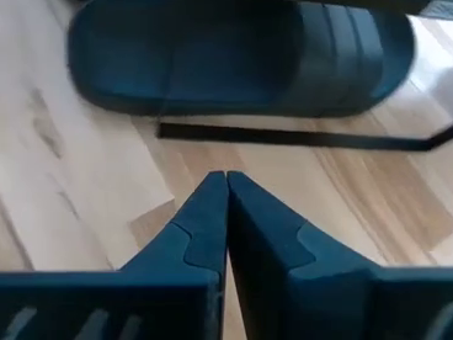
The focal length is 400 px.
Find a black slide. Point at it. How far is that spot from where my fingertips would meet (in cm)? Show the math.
Where the fingertips would meet: at (231, 188), depth ≈ 10.9 cm
Black slide: at (200, 54), depth ≈ 27.0 cm
Forward = object depth − fingertip depth = 27.0 − 10.9 = 16.1 cm
Right of the fingertips ≈ -0.6 cm
Down from the fingertips ≈ -6.3 cm
Distance = √(forward² + right² + down²) = √(16.1² + (-0.6)² + (-6.3)²) = 17.3 cm
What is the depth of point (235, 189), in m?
0.091
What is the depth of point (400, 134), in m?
0.299
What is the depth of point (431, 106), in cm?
31.6
